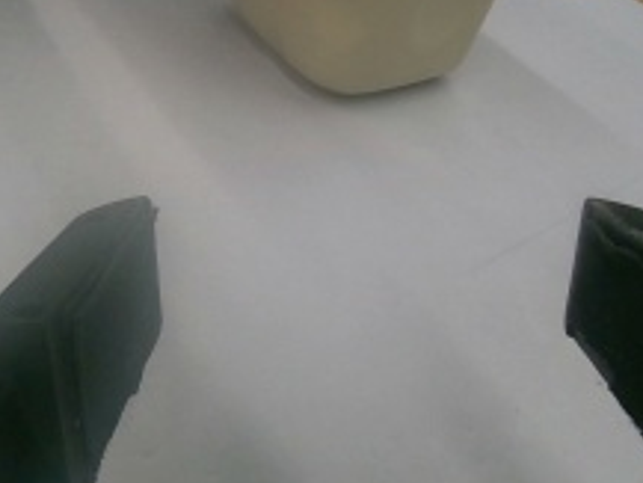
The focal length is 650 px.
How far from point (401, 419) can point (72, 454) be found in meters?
0.095

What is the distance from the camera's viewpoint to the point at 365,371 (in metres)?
0.158

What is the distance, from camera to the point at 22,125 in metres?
0.186

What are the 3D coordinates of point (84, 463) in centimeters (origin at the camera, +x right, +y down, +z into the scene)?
(-2.7, 2.5, 7.4)

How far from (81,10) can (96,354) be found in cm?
19.7

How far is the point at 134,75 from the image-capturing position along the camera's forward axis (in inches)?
8.48

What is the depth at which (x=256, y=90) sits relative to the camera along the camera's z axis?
0.228 m

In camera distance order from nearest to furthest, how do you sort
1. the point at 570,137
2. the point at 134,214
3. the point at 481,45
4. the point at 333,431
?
1. the point at 134,214
2. the point at 333,431
3. the point at 570,137
4. the point at 481,45

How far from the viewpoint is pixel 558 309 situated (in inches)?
7.51

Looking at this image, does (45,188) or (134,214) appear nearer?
(134,214)

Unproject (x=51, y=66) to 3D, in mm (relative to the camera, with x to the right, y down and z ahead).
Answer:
(-88, -57, 207)

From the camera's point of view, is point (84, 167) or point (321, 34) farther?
point (321, 34)

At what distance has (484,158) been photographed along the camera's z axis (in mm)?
235

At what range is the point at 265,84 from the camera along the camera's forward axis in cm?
23.2

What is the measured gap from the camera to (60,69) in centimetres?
20.8

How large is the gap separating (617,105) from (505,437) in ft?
0.646

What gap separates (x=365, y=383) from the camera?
0.156 meters

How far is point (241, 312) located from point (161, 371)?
0.026 m

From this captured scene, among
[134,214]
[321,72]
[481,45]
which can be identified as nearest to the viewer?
[134,214]

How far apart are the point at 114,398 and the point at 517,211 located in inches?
6.58

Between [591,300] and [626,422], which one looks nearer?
[591,300]

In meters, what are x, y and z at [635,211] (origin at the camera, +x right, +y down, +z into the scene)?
(0.046, -0.004, 0.094)

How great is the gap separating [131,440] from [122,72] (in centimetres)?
13.2
